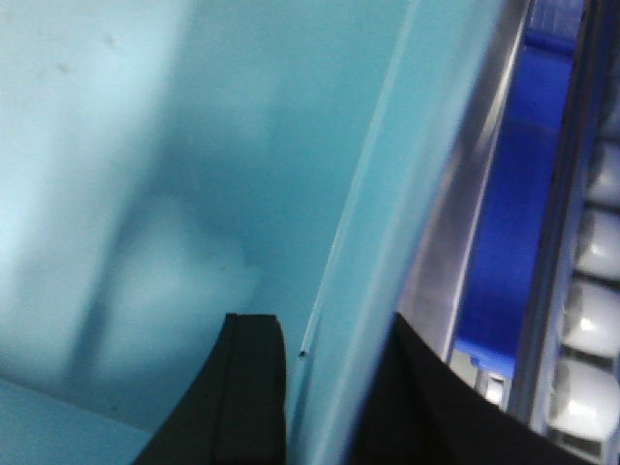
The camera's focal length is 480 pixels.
how far is point <356, 301> from point <47, 189> in real life
Answer in millimeters. Number only.
112
Which one's further back, point <89, 141> or point <356, 301>?
point <89, 141>
Do you think point <609, 345> or point <47, 189> is closer to the camera?
point <47, 189>
What is the depth value of point <413, 26>, in millimeters? Number only.
170
Tell me if point <418, 190> is nearer to the camera than 100 mm.
no
Camera-to-point <77, 191> range, in millimeters? Number only.
165
